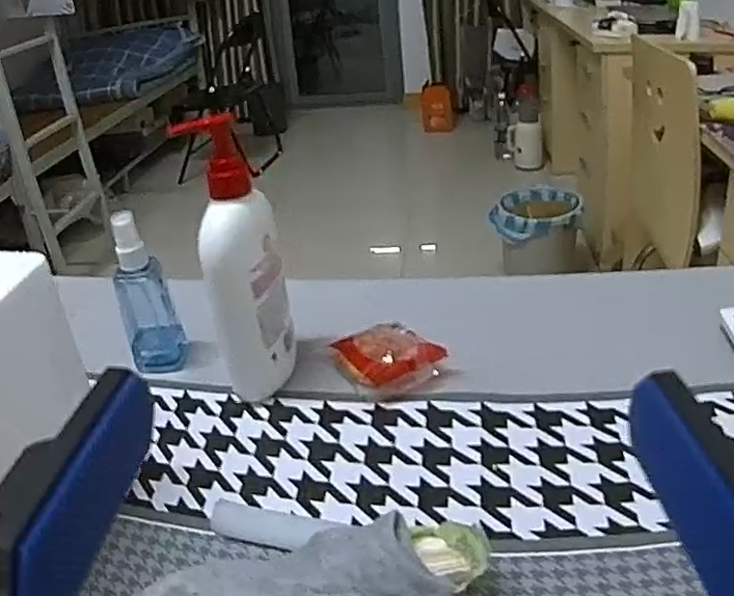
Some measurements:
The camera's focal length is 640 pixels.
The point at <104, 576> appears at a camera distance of 32.1 centimetres.
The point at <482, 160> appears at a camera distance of 292.0 centimetres.
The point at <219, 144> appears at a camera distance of 38.2 centimetres.
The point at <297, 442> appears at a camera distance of 41.4 centimetres.
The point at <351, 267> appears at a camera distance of 215.6 centimetres.
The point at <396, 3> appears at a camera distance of 363.2 centimetres.
